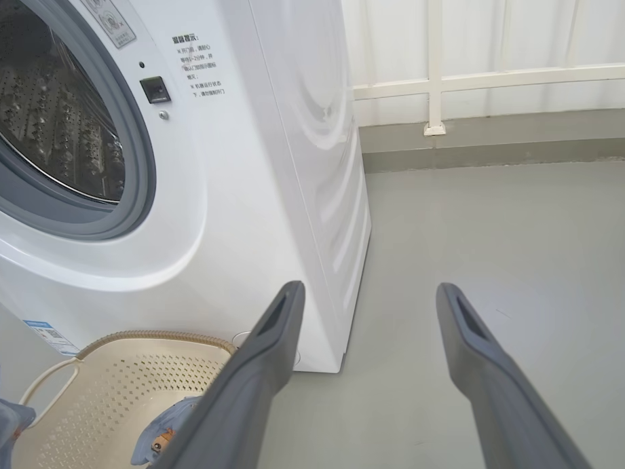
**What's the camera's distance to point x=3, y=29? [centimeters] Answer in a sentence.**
The distance between the lens and point x=3, y=29 is 48.4 cm.

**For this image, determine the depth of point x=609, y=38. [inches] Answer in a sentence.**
Looking through the camera, point x=609, y=38 is about 31.1 in away.

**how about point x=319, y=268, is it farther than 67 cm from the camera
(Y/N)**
N

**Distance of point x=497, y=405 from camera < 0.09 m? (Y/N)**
Y

